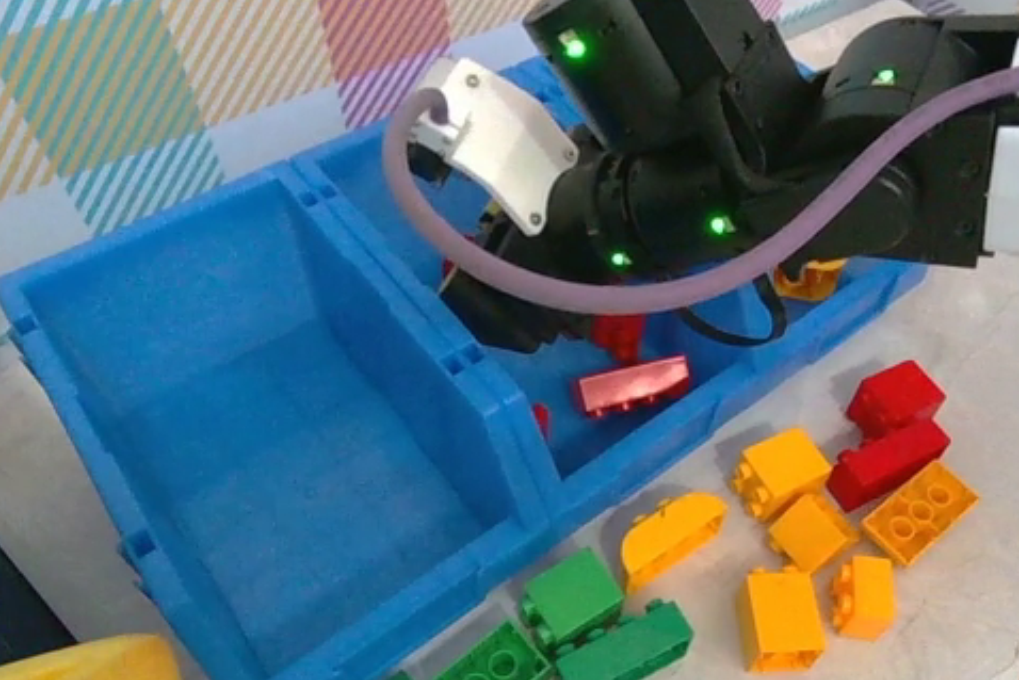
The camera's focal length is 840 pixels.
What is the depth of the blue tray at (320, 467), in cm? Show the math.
Real span ≈ 24.7 cm
Opposite edges: (325, 145), (593, 514)
Span in pixels = √((593 − 325)² + (514 − 145)²) = 456 px
Distance from the camera = focal length × real span / span in pixels = 840 × 24.7 / 456 = 45.5 cm
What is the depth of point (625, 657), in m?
0.381
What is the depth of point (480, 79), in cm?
36.2
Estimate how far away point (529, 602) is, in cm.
39.9
